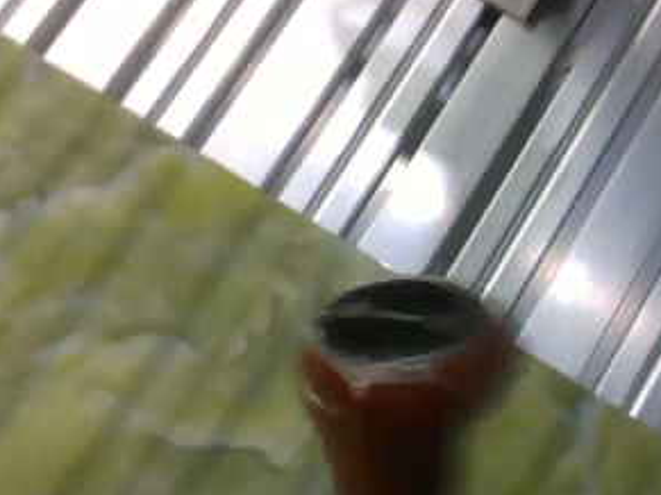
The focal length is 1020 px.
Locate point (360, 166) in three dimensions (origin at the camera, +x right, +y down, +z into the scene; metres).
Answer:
(0.013, -0.035, 0.451)

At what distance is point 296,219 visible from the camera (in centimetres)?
44.4

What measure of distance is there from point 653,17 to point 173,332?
0.257 meters

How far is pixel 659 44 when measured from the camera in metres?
0.462

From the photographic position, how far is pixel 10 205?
449 mm

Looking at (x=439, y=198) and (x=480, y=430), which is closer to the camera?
(x=480, y=430)

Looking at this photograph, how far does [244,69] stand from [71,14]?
0.079 meters

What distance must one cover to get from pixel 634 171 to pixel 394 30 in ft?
0.411

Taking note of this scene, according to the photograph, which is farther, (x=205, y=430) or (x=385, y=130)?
(x=385, y=130)

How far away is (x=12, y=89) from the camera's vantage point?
1.515 ft

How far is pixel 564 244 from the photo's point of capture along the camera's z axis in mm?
440

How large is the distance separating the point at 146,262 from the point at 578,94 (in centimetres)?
20.3

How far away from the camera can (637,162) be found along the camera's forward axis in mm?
449

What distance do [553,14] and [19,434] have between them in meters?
0.293

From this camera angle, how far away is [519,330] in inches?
16.96

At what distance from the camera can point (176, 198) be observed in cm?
44.7

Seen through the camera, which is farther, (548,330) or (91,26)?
(91,26)

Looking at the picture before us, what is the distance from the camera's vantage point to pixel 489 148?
0.452 meters

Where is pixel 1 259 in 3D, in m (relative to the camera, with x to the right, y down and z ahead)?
(-0.135, 0.006, 0.443)

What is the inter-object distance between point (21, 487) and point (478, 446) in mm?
183

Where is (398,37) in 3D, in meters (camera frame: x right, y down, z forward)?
(0.031, -0.094, 0.466)
